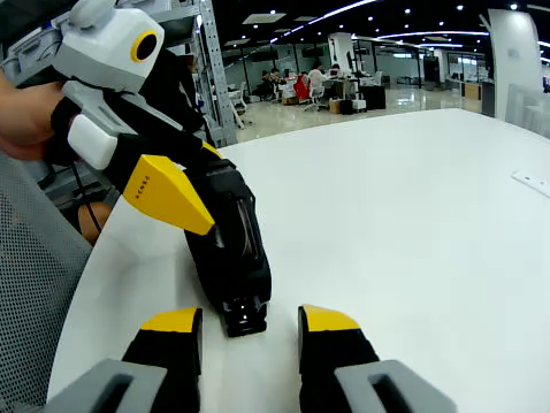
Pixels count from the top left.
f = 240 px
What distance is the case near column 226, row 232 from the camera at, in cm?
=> Close to 13.7 cm.
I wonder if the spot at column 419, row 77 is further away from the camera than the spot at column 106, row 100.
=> Yes.
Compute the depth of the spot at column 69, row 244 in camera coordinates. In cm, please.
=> Somewhere near 20.3 cm.
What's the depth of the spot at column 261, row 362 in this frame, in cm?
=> The camera is 11.7 cm from the spot at column 261, row 362.
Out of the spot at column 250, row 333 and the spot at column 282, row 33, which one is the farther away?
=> I'd go with the spot at column 282, row 33.
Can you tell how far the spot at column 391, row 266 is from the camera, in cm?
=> The spot at column 391, row 266 sits about 16.7 cm away.
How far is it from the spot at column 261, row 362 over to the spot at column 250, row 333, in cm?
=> About 2.1 cm, straight-line.
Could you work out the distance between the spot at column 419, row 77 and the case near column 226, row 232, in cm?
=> Around 703.1 cm.
